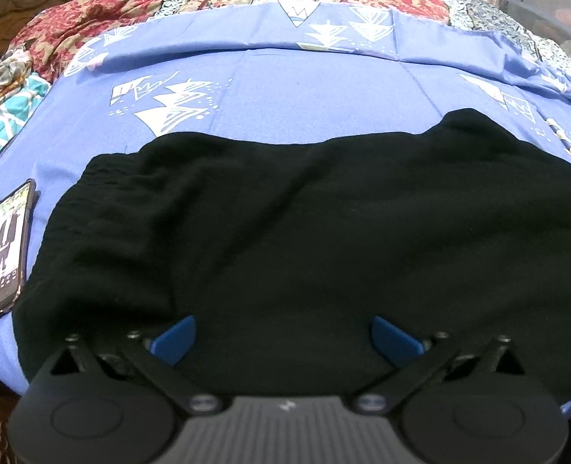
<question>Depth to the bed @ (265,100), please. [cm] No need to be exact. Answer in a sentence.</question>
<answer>Looking through the camera, the bed @ (265,100) is about 30 centimeters away.</answer>
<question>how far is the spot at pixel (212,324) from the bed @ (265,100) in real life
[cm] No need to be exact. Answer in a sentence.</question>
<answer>distance from the bed @ (265,100) to the spot at pixel (212,324) is roughly 26 centimeters</answer>
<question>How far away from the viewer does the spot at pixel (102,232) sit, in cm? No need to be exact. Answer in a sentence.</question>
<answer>The scene depth at the spot at pixel (102,232) is 13 centimeters.</answer>
